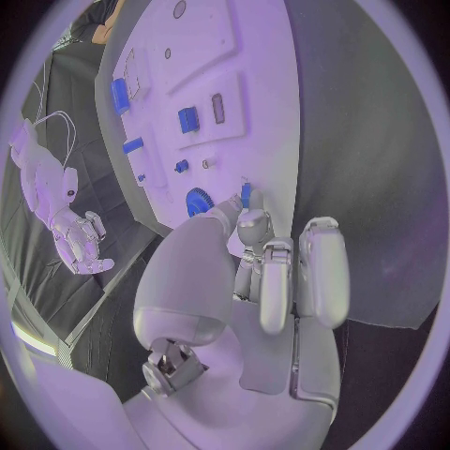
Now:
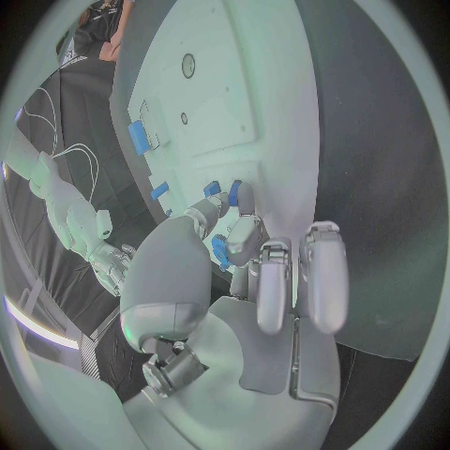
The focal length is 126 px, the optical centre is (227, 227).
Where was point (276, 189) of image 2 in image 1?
[256, 96]
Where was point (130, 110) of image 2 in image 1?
[115, 73]
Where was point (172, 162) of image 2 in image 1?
[150, 113]
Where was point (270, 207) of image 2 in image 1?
[251, 119]
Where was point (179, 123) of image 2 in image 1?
[162, 60]
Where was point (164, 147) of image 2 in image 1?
[144, 98]
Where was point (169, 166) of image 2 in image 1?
[146, 120]
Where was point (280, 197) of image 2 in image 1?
[261, 103]
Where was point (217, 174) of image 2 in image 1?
[195, 99]
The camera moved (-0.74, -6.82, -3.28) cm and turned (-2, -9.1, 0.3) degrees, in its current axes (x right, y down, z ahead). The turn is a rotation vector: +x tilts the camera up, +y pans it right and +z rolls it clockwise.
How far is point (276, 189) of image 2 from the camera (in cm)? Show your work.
Same point in image 1: (256, 96)
Lens distortion: too large to triangulate
Depth ≈ 11.2 cm
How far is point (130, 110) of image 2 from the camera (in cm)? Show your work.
Same point in image 1: (115, 73)
Lens distortion: too large to triangulate
Depth ≈ 20.8 cm
